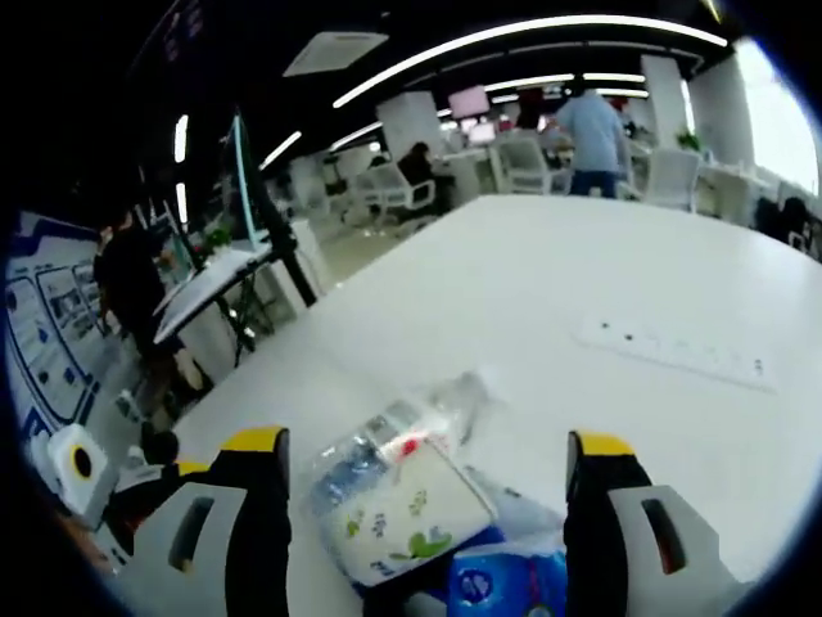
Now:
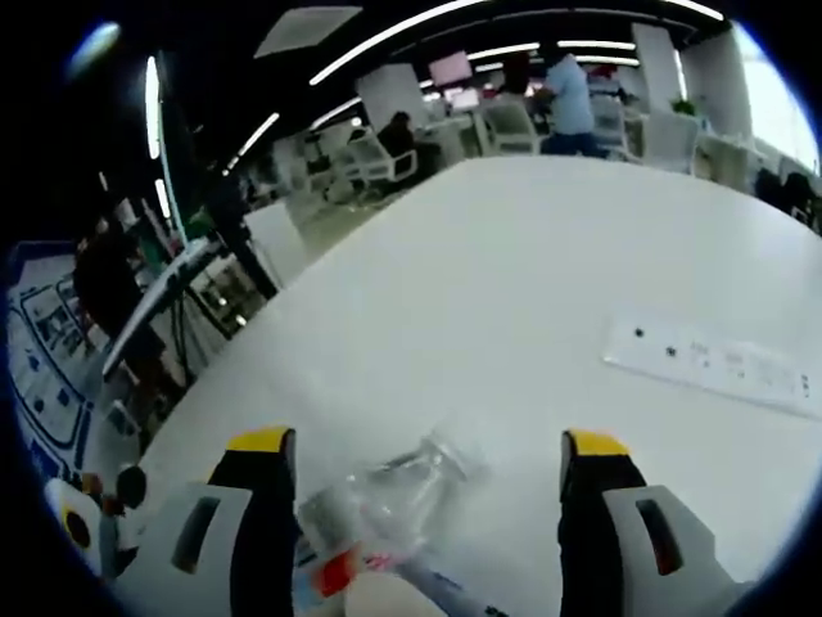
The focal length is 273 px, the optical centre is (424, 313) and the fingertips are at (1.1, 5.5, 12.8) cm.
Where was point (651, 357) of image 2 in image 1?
[623, 345]
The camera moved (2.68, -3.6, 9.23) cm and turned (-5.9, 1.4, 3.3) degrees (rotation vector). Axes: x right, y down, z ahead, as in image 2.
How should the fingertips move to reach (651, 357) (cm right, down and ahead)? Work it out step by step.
Match in image 1: (623, 345)
Lens distortion: too large to triangulate
Depth: about 15.1 cm
Right of the camera: about 17.2 cm
Down from the camera: about 3.3 cm
Offset = (right, down, depth) - fingertips = (17.2, 3.3, 15.1) - (1.1, 5.5, 12.8) = (16.1, -2.2, 2.3) cm
Between the fingers? no
